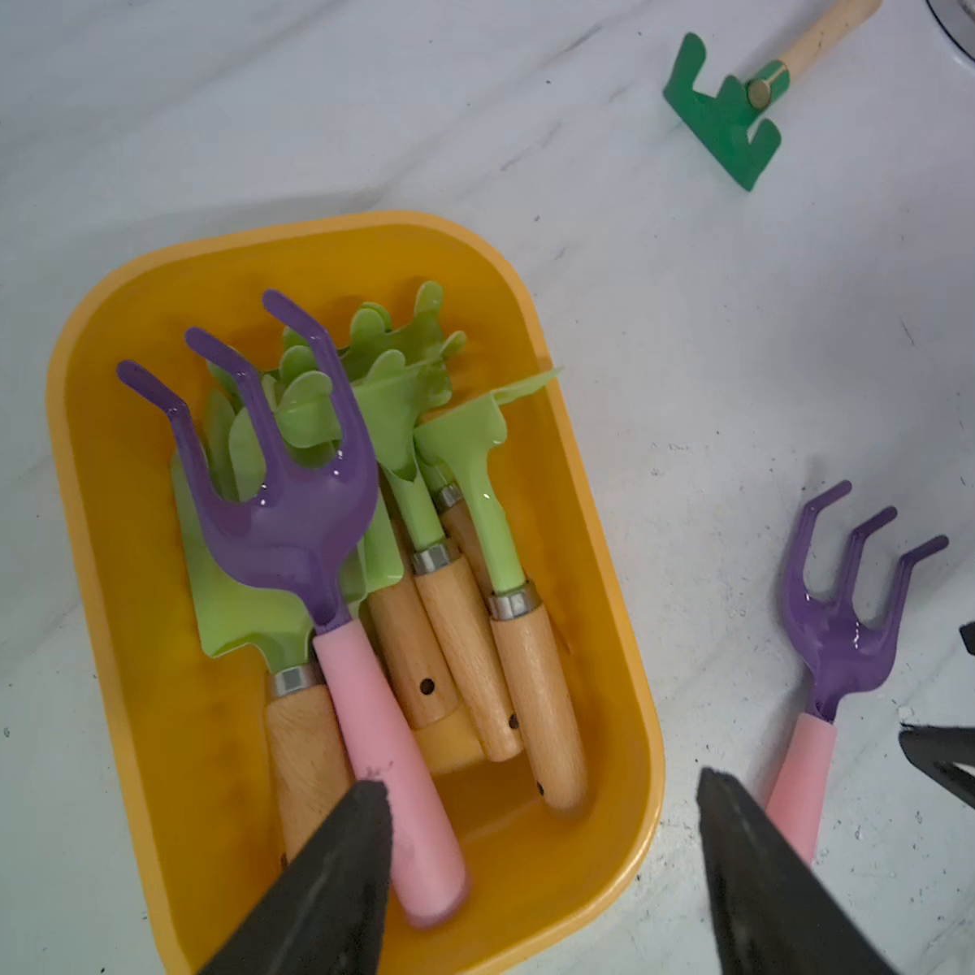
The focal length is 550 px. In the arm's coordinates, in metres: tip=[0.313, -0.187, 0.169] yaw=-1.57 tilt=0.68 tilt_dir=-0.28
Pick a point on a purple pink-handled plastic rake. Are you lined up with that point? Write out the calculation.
Purple pink-handled plastic rake: pixel (848, 652)
Going straight down, the gripper lands at: (458, 684)
Gap right in the image ≈ 0.196 m
Gap up in the image ≈ 0.006 m
Image right, in the arm's axes = (cos(yaw), sin(yaw)) = (cos(-1.57), sin(-1.57)) = (0.001, -1.000)
Image up, in the arm's axes = (-sin(yaw), cos(yaw)) = (1.000, 0.001)
Move = gap right · image right + gap up · image up = 0.196 · (0.001, -1.000) + 0.006 · (1.000, 0.001) = (0.006, -0.196) m
Target = tip + move = (0.313, -0.187) + (0.006, -0.196) = (0.319, -0.383) m
Length of the move = √(0.006² + (-0.196)²) = 0.196 m
Lined up (within 0.02 m)? 0.196 ≥ 0.02, so no
